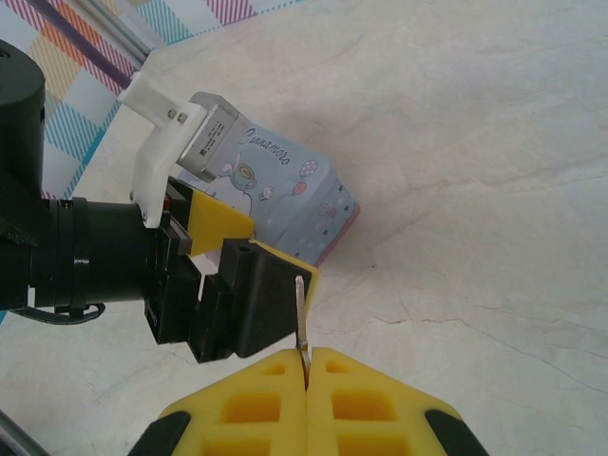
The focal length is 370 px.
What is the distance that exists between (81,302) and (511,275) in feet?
0.923

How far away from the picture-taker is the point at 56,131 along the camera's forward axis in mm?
735

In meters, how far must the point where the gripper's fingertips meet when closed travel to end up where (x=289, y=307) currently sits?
0.111

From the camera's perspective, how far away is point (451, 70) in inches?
15.05

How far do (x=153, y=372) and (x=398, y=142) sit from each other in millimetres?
359

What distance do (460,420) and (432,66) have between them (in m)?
0.412

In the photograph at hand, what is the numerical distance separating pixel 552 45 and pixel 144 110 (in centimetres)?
35.9

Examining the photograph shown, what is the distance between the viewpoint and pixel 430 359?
27.7 cm

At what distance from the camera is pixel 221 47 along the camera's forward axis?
2.152ft

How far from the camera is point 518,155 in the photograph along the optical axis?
0.310 metres

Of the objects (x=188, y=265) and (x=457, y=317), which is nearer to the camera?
(x=188, y=265)

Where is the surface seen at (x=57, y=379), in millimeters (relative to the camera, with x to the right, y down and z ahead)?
(-317, 197, 484)

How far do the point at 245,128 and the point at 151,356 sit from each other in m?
0.320

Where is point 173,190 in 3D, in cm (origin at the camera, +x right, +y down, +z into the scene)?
(-8.3, -2.6, 24.6)

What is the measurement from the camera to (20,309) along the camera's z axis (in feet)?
0.586

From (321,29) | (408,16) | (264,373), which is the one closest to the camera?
(264,373)

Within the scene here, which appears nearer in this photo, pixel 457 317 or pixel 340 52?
pixel 457 317

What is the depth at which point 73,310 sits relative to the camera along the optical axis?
0.195 meters

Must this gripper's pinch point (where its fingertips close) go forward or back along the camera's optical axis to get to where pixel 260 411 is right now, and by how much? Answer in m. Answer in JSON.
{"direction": "back", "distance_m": 0.019}

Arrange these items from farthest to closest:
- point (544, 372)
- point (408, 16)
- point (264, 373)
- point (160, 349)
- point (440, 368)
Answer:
point (408, 16) → point (160, 349) → point (440, 368) → point (544, 372) → point (264, 373)

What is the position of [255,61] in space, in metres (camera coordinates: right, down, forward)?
(-0.069, -0.262, 0.580)

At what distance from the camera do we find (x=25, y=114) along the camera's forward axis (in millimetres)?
127

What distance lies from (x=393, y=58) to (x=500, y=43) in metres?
0.111

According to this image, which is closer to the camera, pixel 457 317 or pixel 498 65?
pixel 457 317

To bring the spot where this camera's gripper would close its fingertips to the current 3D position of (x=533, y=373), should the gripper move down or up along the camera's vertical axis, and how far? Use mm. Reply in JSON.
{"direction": "down", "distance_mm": 60}

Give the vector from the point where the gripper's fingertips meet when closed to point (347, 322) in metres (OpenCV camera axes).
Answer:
(0.040, 0.045, 0.229)

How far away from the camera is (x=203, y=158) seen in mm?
201
